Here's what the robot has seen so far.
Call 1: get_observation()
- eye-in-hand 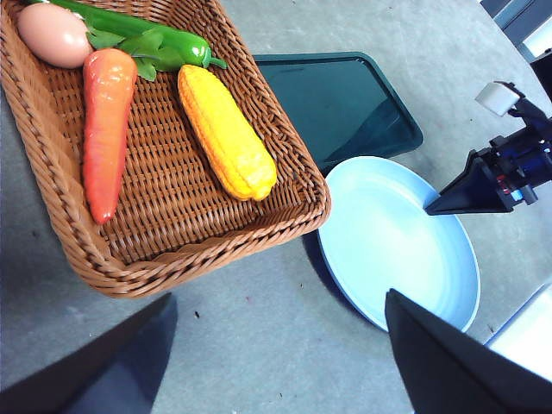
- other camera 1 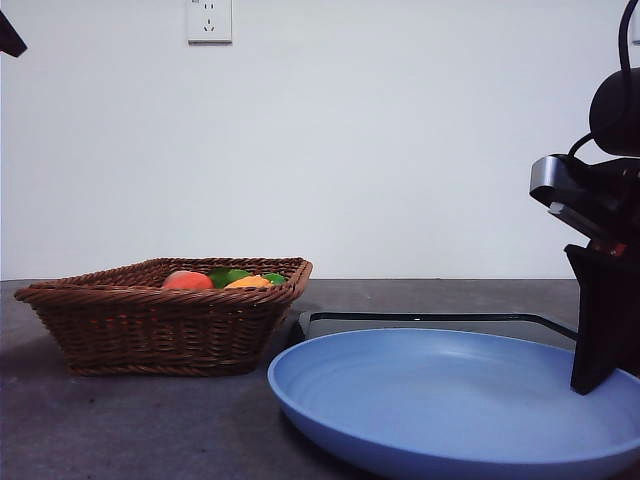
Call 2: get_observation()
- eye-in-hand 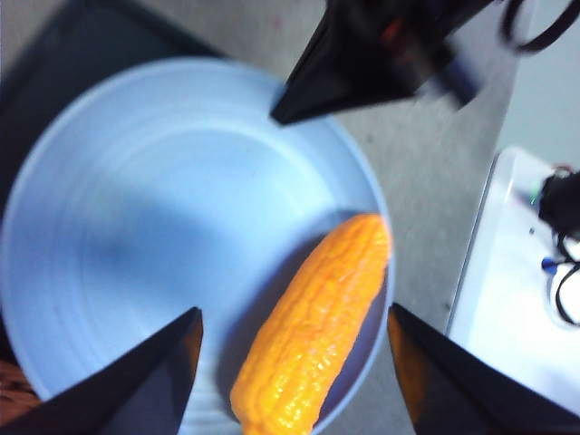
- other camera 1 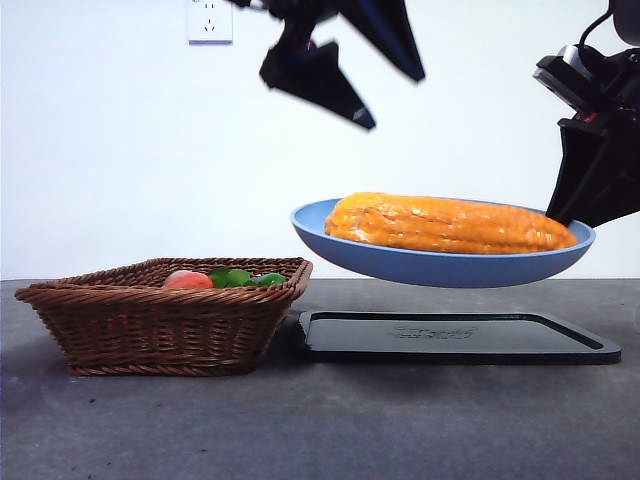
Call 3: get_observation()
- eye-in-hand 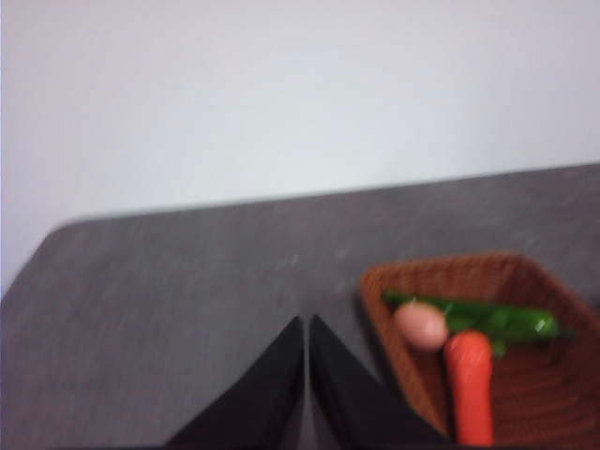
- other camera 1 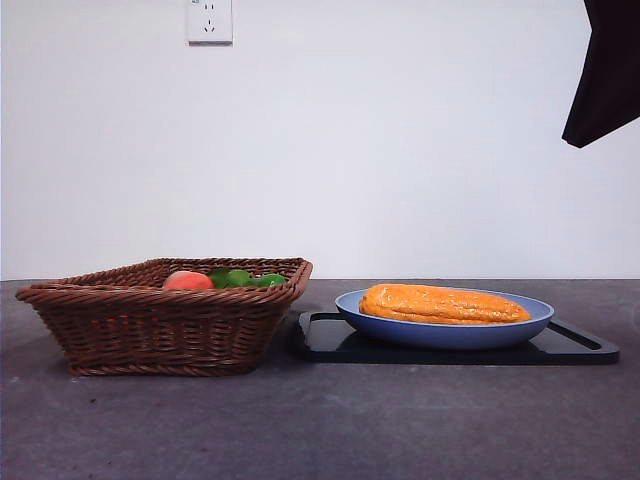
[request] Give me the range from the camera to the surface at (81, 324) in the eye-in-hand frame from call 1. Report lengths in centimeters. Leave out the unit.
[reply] 25.6
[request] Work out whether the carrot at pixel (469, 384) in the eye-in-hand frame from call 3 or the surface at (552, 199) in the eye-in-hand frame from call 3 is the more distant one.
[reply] surface at (552, 199) in the eye-in-hand frame from call 3
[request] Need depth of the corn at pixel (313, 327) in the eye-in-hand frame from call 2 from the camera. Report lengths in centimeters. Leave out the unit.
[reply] 21.8
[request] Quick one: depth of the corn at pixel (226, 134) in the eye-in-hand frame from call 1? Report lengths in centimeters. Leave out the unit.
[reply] 31.4
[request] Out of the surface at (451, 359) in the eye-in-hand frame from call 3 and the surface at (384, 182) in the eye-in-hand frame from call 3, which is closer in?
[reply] surface at (451, 359) in the eye-in-hand frame from call 3
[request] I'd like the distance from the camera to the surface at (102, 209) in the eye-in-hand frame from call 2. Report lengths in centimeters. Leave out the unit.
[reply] 23.0
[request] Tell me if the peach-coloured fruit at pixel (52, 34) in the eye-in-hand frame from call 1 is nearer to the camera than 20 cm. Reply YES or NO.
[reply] NO
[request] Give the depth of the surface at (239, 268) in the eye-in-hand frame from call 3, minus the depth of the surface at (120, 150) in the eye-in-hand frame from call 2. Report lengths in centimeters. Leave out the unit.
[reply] 35.0
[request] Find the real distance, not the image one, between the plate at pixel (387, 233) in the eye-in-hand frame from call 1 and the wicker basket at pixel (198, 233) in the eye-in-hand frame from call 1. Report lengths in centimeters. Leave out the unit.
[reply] 21.2
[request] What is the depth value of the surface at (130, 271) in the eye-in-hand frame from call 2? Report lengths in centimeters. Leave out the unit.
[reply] 23.2
